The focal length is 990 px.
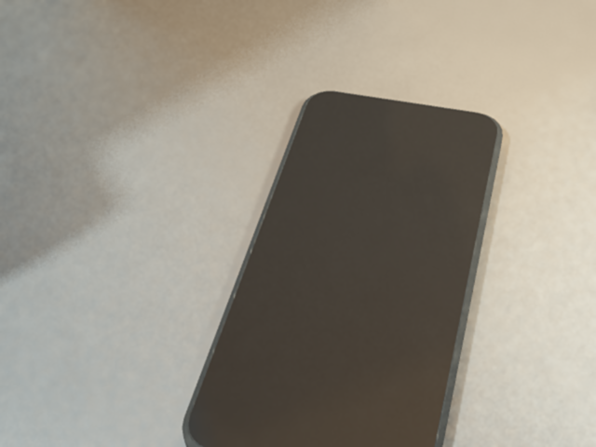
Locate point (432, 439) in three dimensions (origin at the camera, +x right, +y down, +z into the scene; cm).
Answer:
(3.6, 5.8, 26.6)

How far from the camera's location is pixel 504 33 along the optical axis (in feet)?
1.252

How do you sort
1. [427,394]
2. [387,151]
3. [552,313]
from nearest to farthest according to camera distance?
[427,394], [552,313], [387,151]

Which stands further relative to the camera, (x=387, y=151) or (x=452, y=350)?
(x=387, y=151)

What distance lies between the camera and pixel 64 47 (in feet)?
1.277

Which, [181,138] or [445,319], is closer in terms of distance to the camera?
[445,319]

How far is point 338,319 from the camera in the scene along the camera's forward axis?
11.50 inches

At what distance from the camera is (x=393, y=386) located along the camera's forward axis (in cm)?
27.7

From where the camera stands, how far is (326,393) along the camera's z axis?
277mm

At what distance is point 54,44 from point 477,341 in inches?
8.15

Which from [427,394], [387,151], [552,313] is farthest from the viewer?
[387,151]

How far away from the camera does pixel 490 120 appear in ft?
1.119

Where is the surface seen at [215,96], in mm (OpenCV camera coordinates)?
(-31, -47, 367)

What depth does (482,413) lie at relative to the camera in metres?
0.280

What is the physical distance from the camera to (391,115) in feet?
1.132

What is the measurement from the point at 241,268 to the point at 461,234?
7.0cm

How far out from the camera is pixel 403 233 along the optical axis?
312 mm

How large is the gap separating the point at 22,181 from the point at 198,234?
69mm

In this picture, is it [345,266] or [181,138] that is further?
[181,138]

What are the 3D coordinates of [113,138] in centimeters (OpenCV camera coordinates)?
(-6.7, -3.1, 35.6)

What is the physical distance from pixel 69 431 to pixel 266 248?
0.081 meters

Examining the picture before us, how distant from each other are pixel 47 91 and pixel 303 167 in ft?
0.360

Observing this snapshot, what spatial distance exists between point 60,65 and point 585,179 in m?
0.200
